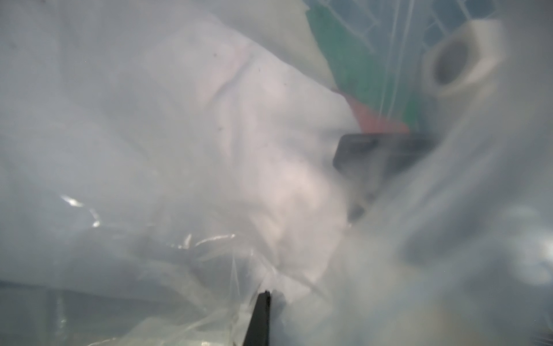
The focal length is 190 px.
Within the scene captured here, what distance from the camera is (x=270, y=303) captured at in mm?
89
